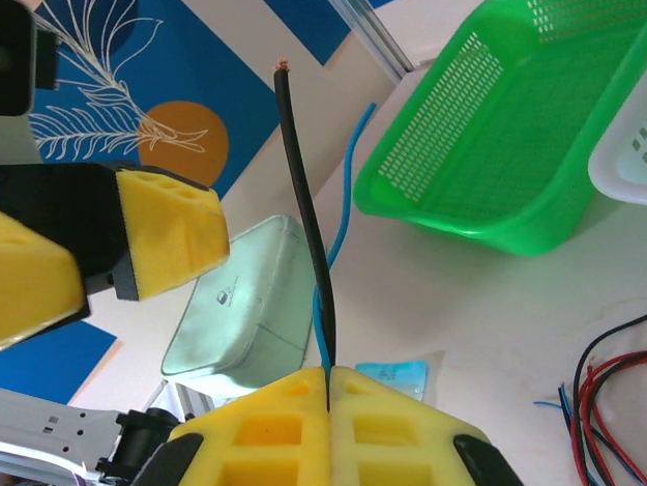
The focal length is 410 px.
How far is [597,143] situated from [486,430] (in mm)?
237

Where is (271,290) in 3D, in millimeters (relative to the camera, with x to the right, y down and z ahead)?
(-68, 63, 535)

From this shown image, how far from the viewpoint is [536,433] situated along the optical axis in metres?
0.305

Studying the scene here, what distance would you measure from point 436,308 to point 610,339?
164 millimetres

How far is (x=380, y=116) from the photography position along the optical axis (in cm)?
80.3

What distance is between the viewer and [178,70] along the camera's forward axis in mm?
688

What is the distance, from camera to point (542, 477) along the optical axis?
0.286 metres

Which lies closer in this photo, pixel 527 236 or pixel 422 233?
pixel 527 236

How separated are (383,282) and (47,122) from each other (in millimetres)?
564

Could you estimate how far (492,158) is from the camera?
19.85 inches

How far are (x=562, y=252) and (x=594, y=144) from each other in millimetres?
107

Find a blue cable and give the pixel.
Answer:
(346, 192)

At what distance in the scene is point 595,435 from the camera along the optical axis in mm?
277

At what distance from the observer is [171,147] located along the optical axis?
709 millimetres

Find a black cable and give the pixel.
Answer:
[301, 192]

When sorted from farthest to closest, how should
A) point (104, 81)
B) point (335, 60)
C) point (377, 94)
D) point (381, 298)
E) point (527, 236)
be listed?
point (377, 94), point (335, 60), point (104, 81), point (381, 298), point (527, 236)

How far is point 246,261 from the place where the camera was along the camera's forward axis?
24.48 inches

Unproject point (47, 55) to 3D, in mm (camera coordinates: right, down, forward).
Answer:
(-111, -75, 162)

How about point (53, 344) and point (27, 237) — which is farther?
point (53, 344)
